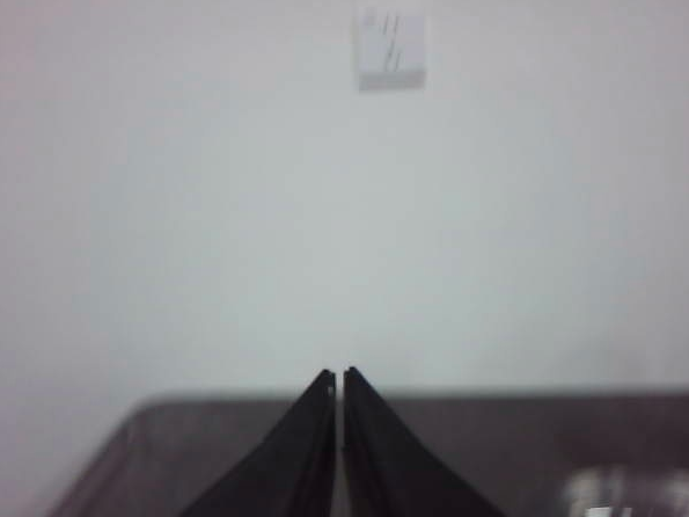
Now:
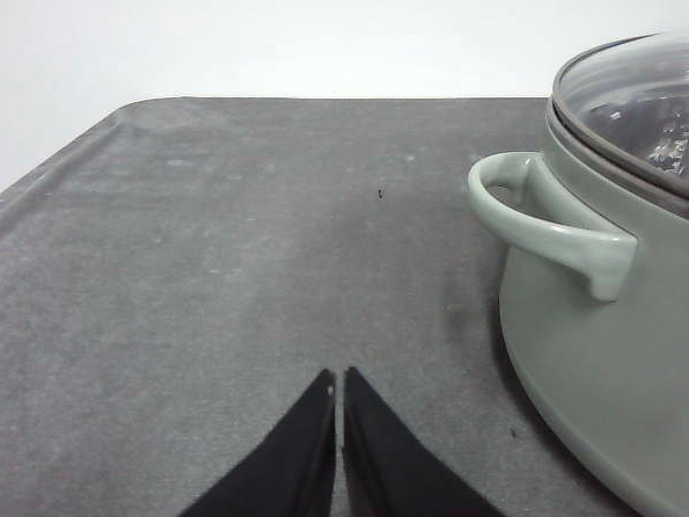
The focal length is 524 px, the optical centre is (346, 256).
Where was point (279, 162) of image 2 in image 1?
hidden
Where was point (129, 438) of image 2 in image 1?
out of view
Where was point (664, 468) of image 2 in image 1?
out of view
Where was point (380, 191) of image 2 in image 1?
out of view
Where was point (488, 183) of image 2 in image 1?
out of view
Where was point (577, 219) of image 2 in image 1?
out of view
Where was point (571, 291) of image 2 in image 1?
out of view
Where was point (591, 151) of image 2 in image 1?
out of view
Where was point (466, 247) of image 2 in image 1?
out of view
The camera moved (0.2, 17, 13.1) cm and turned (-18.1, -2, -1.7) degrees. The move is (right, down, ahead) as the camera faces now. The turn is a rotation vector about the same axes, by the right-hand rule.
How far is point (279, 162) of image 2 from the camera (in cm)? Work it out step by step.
Match in image 1: hidden, so can't triangulate
Depth by eye ≈ 54.4 cm
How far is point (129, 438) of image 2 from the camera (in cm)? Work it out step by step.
Match in image 1: out of view, so can't triangulate
Depth by eye ≈ 25.8 cm
